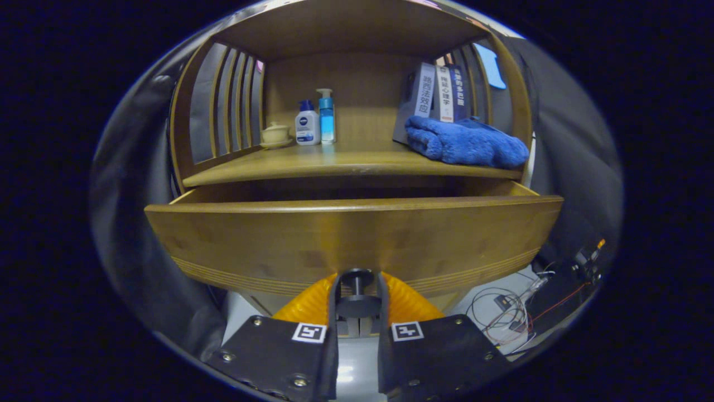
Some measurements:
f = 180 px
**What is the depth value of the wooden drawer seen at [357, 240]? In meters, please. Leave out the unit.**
0.125

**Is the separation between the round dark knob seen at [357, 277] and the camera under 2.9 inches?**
no

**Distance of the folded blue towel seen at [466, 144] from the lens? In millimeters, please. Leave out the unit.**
188

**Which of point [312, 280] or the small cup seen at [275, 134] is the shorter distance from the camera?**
point [312, 280]

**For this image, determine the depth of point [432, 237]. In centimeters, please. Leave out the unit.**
13.0

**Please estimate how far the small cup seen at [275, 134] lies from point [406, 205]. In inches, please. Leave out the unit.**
16.7

